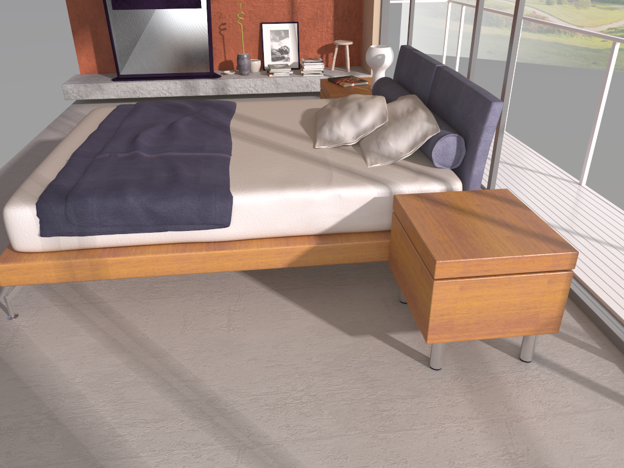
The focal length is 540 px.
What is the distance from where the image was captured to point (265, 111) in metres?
3.88

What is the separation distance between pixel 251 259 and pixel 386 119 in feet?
3.74

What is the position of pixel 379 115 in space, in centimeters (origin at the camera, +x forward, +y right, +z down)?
(313, 39, -69)

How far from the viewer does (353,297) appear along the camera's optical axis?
9.13ft

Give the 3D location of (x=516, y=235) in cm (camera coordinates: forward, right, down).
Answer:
(217, 82, 1)

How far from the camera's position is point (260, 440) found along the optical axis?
1.97 metres

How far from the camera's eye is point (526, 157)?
443 centimetres

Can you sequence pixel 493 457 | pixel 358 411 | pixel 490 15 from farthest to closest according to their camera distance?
pixel 490 15
pixel 358 411
pixel 493 457

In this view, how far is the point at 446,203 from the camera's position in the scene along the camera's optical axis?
8.03 ft

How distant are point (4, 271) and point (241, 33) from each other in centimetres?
456

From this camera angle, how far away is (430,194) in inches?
100

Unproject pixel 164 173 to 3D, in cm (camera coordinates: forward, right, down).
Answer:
(270, -74, -30)

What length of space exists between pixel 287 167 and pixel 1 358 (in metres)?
1.60

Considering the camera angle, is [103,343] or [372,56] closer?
[103,343]

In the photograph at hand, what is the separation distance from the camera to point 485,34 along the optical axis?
21516mm

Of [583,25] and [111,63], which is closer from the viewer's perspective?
[111,63]

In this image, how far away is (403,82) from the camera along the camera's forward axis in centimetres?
390

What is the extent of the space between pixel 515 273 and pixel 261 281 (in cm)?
136

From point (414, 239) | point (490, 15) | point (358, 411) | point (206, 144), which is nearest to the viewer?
point (358, 411)

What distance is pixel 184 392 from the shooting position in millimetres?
2194

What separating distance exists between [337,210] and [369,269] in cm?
53

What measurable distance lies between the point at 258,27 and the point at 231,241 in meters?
4.69

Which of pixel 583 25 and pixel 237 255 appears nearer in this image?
pixel 237 255
